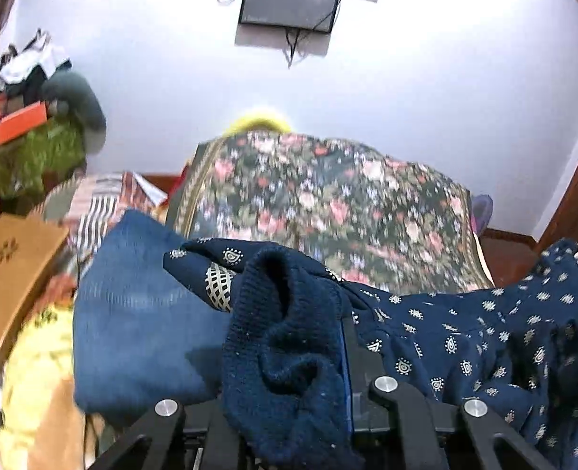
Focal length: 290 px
Prompt: Pick the nearer of point (311, 104) and point (314, 16).
Response: point (314, 16)

Prompt: If I'm looking through this camera, how far away is point (399, 69) (millimeters)? Number only.
Response: 1157

Prompt: Distance to point (514, 257) exceeds distance to point (422, 271) by how much (millimeters)? Number only.
Response: 1053

Prompt: What's the camera depth reading for point (461, 70) (millimeters)? Number only.
Response: 1118

Prompt: From the camera, how far is point (417, 91) (millimeters)? Number only.
Response: 1217

Prompt: Judging from the image, how far is point (461, 70) from point (514, 257) (millimeters)? Number only.
Response: 1325

